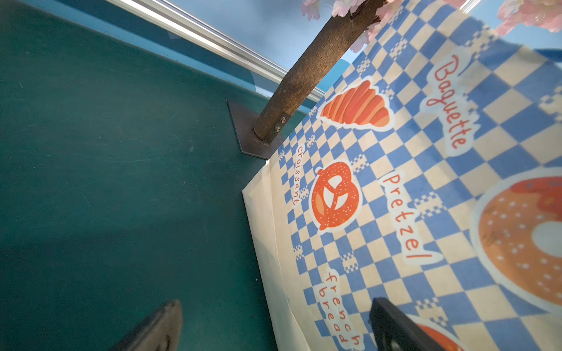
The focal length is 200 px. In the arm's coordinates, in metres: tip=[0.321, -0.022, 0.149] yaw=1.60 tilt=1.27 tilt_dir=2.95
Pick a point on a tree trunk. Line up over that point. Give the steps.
Tree trunk: at (342, 29)
Where the gripper would land: (190, 334)
Error right in the image: about 0.059 m
Error up in the image: about 0.324 m
Image right, in the arm's axes = (cos(yaw), sin(yaw)) = (cos(1.60), sin(1.60)) = (-0.029, 1.000)
Image up, in the arm's axes = (-sin(yaw), cos(yaw)) = (-1.000, -0.029)
Move = error right * image right + error up * image up = 0.059 * (-0.029, 1.000) + 0.324 * (-1.000, -0.029) = (-0.326, 0.050) m
New position = tip + move = (0.321, -0.022) + (-0.326, 0.050) = (-0.005, 0.028) m
Length of the move = sqrt((-0.326)^2 + 0.050^2) = 0.330 m
Lined up before moving (within 0.02 m)? 0.330 >= 0.02, so no
